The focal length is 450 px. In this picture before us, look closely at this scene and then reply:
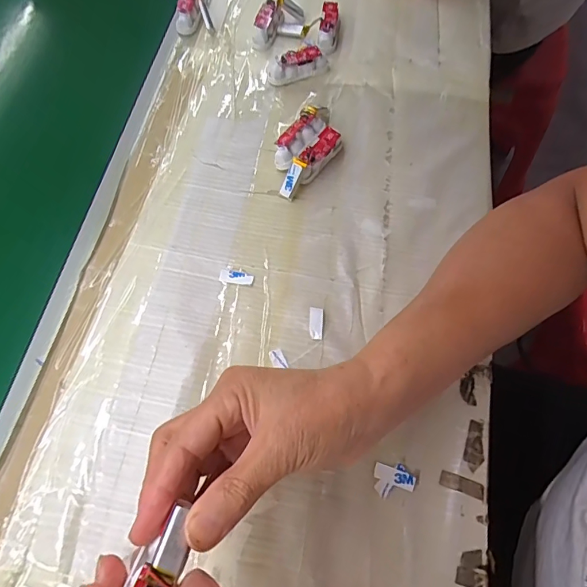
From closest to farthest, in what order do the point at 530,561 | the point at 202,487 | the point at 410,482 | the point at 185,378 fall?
the point at 202,487, the point at 410,482, the point at 185,378, the point at 530,561

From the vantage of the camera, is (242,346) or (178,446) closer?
(178,446)

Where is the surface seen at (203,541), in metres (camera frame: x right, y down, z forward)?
(-0.040, 0.111, 0.199)

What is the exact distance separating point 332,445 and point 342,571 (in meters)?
0.110

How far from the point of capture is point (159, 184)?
39.7 cm

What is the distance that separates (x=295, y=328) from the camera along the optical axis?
0.341 metres

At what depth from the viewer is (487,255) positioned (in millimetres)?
291

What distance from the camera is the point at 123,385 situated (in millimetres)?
325

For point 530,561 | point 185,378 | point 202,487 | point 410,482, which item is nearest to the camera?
point 202,487

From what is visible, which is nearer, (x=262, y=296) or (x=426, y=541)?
(x=426, y=541)

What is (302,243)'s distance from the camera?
373 millimetres

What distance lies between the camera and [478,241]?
303 millimetres

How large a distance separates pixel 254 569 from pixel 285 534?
0.090 feet

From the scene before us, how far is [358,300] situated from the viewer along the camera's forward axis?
1.155 feet

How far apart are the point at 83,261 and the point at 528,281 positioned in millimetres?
335

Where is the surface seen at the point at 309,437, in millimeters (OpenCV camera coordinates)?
(8, 70, 217)

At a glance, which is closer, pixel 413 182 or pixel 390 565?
pixel 390 565

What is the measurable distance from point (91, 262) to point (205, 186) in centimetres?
11.5

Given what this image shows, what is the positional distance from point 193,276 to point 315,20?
0.310m

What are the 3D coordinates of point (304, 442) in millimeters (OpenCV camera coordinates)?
(5, 73, 216)

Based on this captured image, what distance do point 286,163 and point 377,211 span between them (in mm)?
89

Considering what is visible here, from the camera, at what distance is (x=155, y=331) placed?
34.1 cm

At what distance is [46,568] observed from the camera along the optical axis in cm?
27.7
